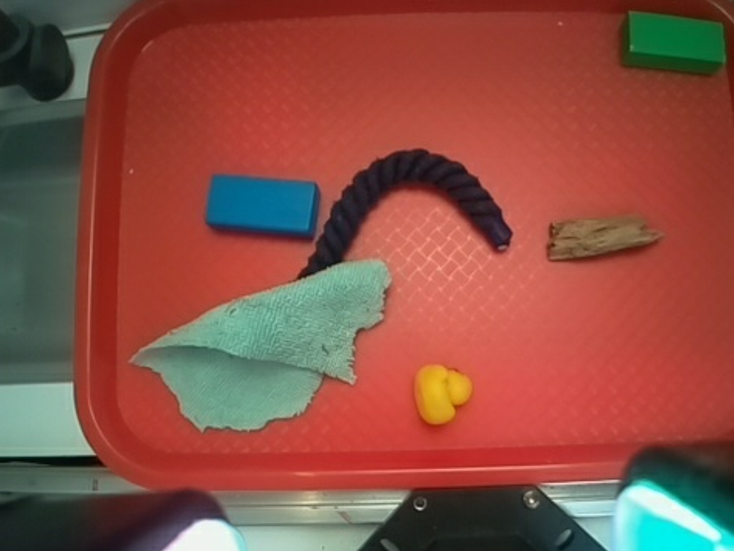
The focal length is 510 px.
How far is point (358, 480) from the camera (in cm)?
28.3
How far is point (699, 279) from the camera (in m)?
0.310
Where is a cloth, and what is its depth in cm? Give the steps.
Pixel: (276, 344)
Opposite edges: (172, 393), (382, 314)
Apparent size = sqrt((382 - 172)**2 + (393 - 314)**2) = 224 px
Physical size ~ 13.4 cm
Depth = focal length * physical size / apparent size = 510 * 13.4 / 224 = 30.5 cm
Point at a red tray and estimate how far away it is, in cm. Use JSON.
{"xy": [431, 58], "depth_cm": 31.9}
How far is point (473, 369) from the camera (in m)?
0.303
